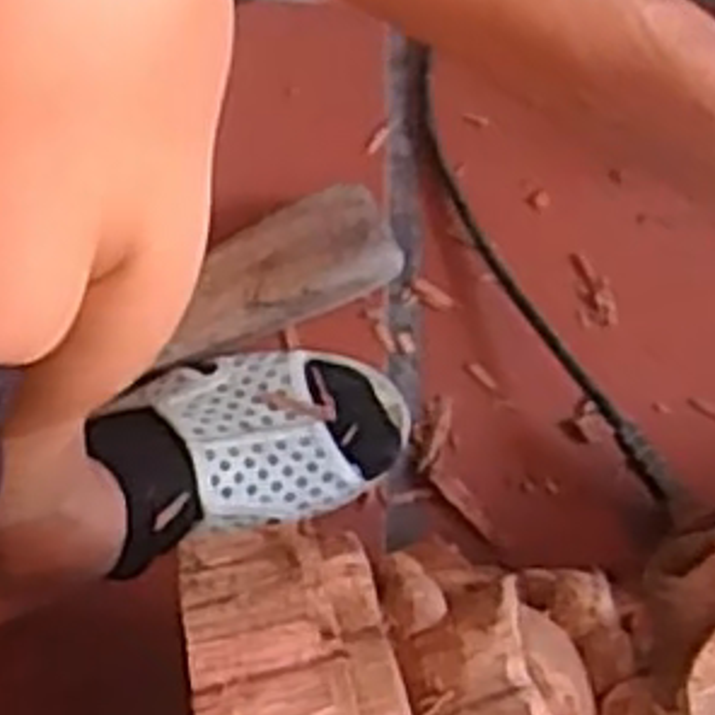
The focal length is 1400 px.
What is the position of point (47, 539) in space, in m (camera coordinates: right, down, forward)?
(-0.126, 0.074, 0.566)

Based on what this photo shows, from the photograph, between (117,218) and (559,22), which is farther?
(559,22)

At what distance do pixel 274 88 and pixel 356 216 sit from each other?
11.3 centimetres

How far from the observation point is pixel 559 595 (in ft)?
1.579

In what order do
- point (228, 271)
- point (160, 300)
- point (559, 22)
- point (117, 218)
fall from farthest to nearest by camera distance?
point (228, 271) > point (559, 22) > point (160, 300) > point (117, 218)

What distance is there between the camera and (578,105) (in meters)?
0.395

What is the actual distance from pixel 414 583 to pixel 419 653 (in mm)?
26

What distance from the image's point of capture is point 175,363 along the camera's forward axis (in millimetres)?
678

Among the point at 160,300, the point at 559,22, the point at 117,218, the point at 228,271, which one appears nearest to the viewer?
the point at 117,218

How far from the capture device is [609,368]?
2.305 feet

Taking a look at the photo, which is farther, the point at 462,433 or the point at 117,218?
the point at 462,433

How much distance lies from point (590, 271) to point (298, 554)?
29.7 centimetres

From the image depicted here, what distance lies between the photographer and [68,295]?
1.002 ft

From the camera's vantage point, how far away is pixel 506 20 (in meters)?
0.381

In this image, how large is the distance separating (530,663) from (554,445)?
0.785 ft

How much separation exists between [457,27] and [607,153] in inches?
14.15

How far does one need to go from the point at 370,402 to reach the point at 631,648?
0.761ft

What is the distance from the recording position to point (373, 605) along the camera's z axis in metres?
0.474

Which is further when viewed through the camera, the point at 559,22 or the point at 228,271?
the point at 228,271

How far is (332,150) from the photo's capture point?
0.745 metres

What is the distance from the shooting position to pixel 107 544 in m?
0.602

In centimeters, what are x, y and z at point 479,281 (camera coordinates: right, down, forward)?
(6.2, -3.8, 71.7)

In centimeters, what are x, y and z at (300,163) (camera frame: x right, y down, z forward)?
(-3.0, -10.1, 74.1)
